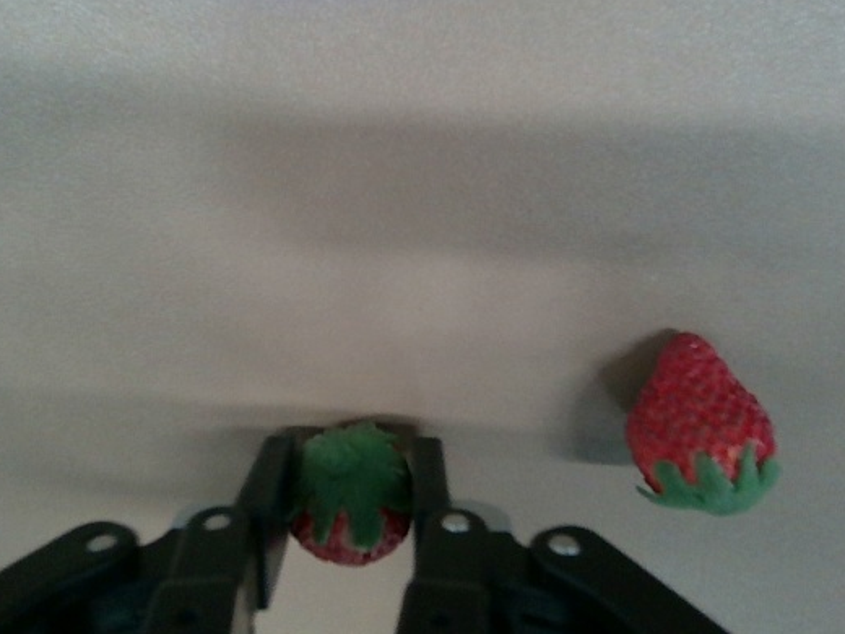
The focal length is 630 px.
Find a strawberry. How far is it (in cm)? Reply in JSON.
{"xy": [702, 442], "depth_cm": 13.4}
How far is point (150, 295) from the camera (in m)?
0.149
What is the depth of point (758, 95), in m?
0.138
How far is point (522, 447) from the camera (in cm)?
16.3
